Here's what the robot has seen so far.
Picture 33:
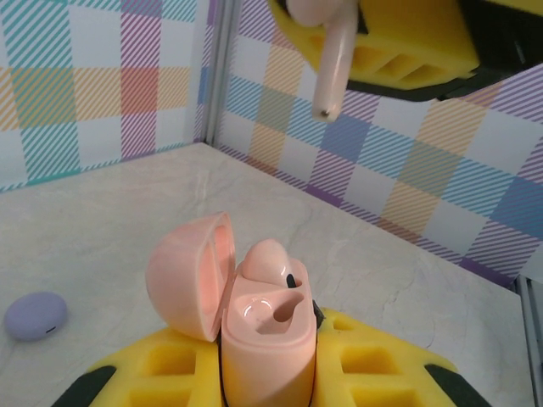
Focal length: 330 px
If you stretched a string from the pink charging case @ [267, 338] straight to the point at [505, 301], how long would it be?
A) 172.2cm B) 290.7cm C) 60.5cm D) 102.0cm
C) 60.5cm
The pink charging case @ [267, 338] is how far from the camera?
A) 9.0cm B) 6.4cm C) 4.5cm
B) 6.4cm
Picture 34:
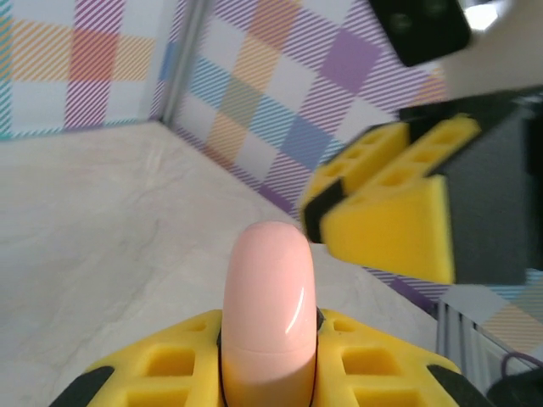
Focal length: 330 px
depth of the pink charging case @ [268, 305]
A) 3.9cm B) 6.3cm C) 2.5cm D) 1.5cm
B) 6.3cm
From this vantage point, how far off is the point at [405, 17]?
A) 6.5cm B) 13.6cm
B) 13.6cm
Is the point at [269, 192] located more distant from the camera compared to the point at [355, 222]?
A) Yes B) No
A) Yes
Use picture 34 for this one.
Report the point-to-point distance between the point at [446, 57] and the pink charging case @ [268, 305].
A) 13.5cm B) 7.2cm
A) 13.5cm
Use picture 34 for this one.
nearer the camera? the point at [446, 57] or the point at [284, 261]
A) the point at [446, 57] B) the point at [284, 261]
B) the point at [284, 261]
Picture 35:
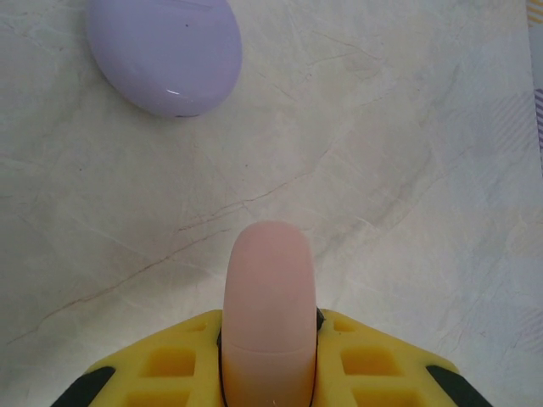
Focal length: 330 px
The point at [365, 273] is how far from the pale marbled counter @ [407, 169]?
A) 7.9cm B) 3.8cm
A) 7.9cm
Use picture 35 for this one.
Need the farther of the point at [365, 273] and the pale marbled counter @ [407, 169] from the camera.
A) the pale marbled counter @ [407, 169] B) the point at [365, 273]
A) the pale marbled counter @ [407, 169]
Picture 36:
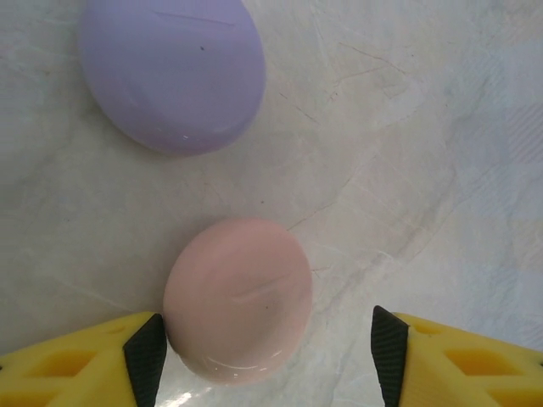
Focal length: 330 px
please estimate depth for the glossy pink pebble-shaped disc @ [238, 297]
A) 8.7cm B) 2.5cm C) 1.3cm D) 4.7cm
A) 8.7cm
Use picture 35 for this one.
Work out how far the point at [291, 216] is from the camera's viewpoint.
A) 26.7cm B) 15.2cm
B) 15.2cm
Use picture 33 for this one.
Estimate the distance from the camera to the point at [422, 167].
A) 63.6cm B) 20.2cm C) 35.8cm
A) 63.6cm
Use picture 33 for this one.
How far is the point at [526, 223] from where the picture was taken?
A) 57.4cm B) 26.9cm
A) 57.4cm
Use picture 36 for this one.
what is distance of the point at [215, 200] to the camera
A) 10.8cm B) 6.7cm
A) 10.8cm
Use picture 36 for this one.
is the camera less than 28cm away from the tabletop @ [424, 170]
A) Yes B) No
A) Yes
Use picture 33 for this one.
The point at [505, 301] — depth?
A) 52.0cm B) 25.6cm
A) 52.0cm
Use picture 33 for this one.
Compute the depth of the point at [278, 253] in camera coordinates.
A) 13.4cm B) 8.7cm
B) 8.7cm
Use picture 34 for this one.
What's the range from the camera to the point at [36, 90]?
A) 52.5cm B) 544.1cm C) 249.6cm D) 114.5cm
A) 52.5cm
